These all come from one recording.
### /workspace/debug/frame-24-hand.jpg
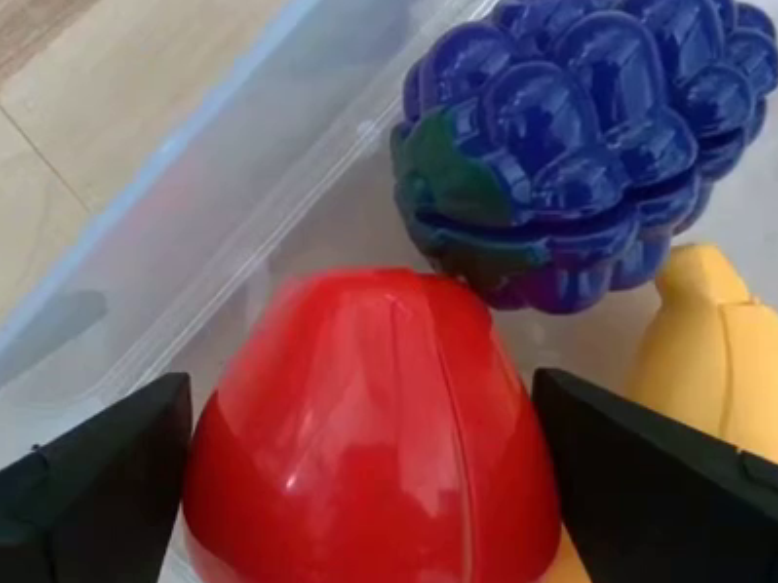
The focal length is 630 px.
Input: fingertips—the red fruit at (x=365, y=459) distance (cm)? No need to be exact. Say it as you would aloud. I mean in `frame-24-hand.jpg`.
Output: three centimetres
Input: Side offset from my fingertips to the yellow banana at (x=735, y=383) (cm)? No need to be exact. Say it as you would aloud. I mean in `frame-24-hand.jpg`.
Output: six centimetres right
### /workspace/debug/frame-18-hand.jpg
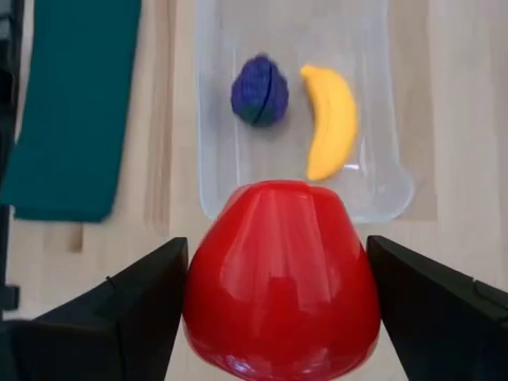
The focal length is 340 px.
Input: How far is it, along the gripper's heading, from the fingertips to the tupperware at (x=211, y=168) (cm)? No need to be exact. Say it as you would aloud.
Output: twenty-one centimetres
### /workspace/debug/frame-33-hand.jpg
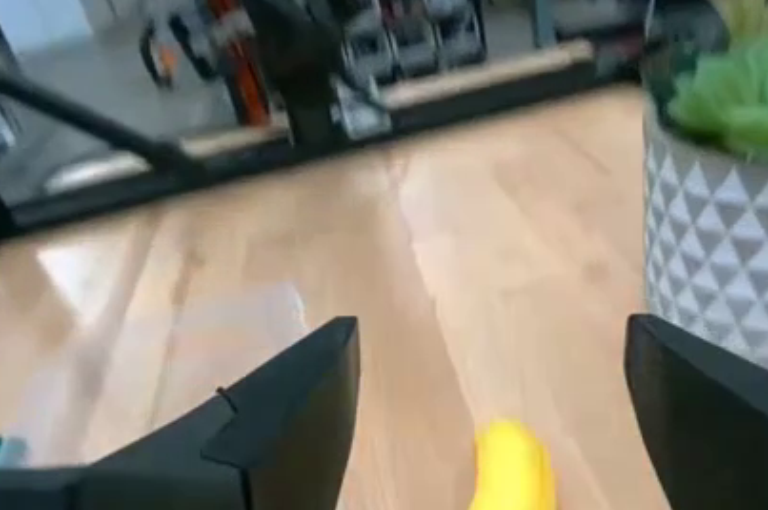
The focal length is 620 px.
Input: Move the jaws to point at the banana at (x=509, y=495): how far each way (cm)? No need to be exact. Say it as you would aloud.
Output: two centimetres right / fourteen centimetres down
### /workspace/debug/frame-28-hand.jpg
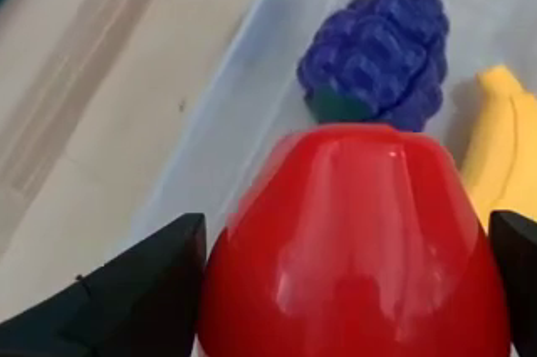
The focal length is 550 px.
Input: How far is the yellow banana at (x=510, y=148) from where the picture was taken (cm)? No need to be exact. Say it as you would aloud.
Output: eighteen centimetres
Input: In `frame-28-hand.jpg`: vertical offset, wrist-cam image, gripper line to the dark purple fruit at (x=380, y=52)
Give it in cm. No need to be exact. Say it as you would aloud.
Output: two centimetres up
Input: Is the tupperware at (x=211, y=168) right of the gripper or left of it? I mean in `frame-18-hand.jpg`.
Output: left
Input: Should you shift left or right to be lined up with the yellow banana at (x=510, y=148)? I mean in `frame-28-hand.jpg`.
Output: right
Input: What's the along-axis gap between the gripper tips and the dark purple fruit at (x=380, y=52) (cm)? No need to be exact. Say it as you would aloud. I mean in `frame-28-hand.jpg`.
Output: seven centimetres
